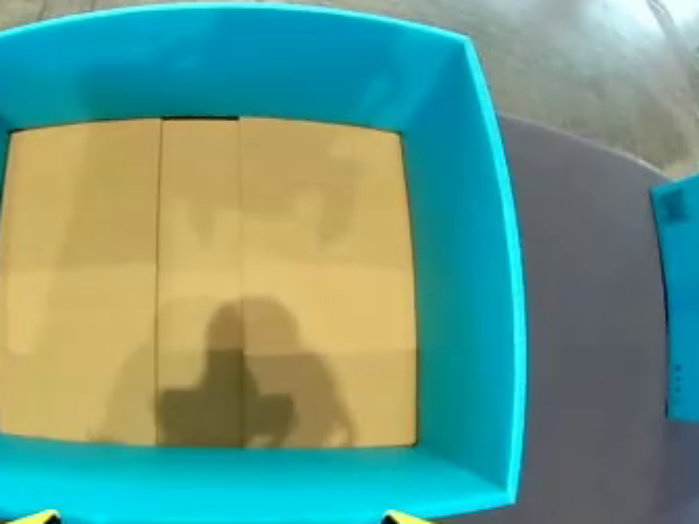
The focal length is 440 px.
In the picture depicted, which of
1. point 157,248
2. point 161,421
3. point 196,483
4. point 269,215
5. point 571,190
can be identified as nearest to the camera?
point 196,483

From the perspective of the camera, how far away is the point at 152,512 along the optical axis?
17.5cm

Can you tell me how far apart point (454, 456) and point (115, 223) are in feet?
1.03

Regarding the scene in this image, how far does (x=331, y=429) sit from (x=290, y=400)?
0.04 m

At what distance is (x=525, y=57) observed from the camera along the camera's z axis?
1.51 m

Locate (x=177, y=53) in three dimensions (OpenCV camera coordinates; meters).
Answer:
(-0.105, -0.150, 0.265)

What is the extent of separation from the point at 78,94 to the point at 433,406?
370 millimetres

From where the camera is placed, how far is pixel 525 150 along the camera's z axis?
17.89 inches

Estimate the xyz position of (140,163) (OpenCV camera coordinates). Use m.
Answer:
(-0.165, -0.088, 0.330)

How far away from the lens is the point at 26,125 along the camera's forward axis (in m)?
0.30

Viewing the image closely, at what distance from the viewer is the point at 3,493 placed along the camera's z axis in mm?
156

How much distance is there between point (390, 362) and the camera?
1.162 feet

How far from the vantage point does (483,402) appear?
26.4 cm

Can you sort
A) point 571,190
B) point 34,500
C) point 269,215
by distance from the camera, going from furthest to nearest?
1. point 571,190
2. point 269,215
3. point 34,500

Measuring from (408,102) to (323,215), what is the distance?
12.1 cm

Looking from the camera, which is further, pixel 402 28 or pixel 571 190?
pixel 571 190

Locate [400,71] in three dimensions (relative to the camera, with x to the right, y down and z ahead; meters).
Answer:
(0.046, -0.143, 0.310)

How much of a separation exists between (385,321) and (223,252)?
0.464 feet

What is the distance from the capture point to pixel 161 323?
309mm

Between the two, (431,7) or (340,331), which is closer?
(340,331)

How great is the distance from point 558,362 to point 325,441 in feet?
0.85

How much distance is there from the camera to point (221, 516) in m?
0.18

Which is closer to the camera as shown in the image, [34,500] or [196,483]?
[34,500]
